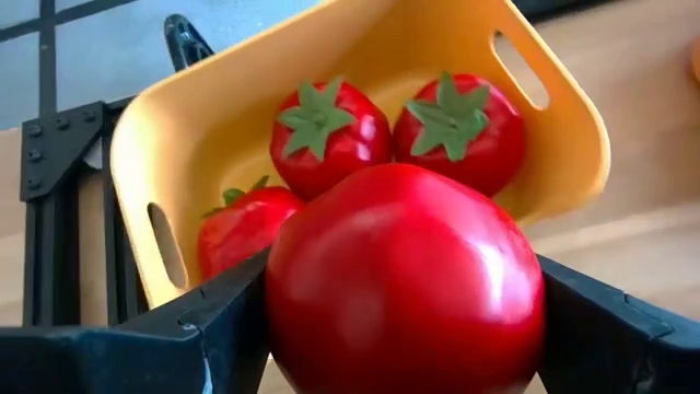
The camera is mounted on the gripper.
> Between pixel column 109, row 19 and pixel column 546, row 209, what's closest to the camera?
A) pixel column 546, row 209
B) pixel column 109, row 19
A
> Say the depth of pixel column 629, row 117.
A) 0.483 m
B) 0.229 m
B
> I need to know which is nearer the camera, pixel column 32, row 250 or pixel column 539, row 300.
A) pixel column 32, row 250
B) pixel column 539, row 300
B
